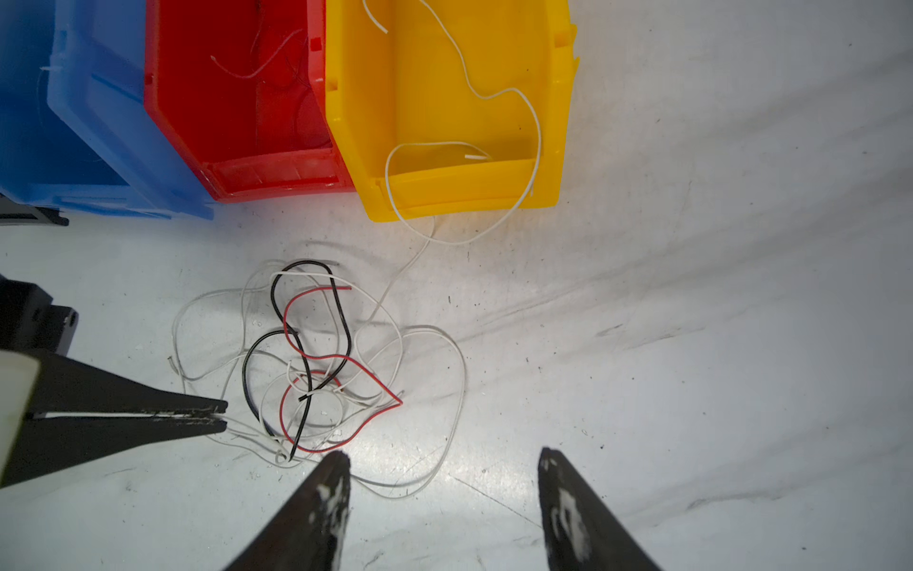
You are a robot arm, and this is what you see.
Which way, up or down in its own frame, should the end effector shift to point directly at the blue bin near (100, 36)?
up
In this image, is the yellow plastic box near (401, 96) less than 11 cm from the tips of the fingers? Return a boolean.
false
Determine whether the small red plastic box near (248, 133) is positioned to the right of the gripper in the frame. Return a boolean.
false
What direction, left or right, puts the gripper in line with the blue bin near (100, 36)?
left
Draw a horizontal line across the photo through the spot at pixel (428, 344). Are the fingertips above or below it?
below
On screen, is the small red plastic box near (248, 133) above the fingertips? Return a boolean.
true
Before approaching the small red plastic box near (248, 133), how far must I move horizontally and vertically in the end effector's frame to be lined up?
0.159 m to the left; 0.075 m up
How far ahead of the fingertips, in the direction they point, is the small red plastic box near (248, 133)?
0.217 m
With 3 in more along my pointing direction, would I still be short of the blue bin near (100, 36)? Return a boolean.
true
